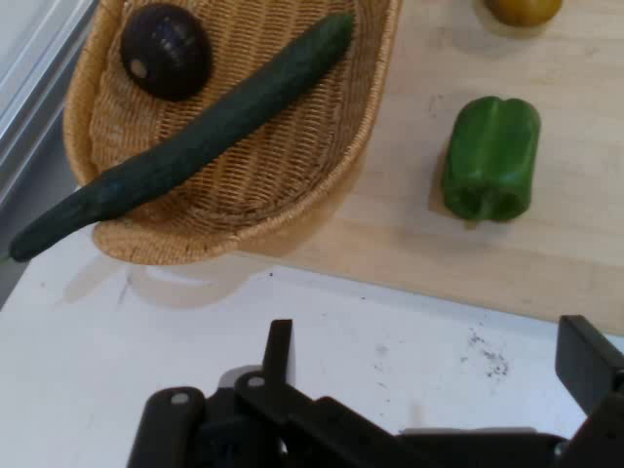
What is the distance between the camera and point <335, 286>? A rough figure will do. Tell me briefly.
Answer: The z-distance from the camera to point <335, 286> is 492 millimetres.
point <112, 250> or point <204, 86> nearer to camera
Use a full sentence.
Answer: Point <112, 250> and point <204, 86> differ in depth, and the closer of them is point <112, 250>.
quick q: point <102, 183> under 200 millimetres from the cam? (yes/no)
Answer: No
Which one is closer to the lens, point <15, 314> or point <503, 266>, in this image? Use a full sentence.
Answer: Of point <15, 314> and point <503, 266>, the one in front from the camera's view is point <503, 266>.
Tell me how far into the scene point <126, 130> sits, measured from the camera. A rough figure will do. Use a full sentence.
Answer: From the look of it, point <126, 130> is 535 millimetres from the camera.
